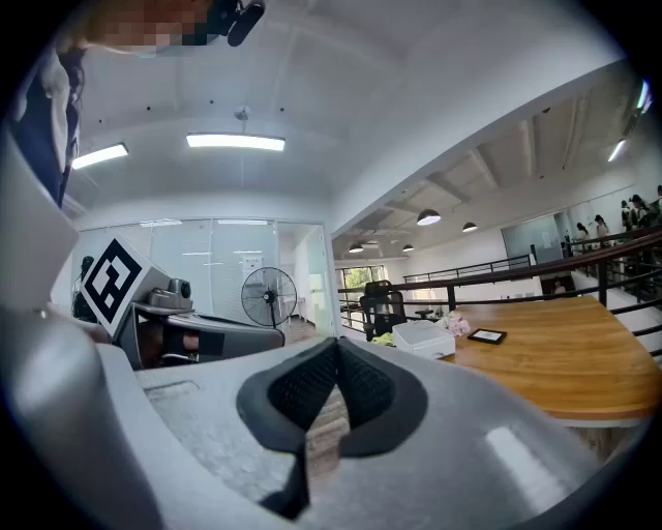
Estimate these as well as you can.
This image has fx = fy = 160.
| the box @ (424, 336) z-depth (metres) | 0.56 |
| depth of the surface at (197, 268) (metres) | 2.14 |
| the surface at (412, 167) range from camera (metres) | 1.52 |
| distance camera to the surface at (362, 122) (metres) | 2.05 |
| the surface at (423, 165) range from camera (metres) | 1.39 |
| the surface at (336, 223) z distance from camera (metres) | 3.13 |
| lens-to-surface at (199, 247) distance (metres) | 2.20 |
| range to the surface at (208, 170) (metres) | 2.17 |
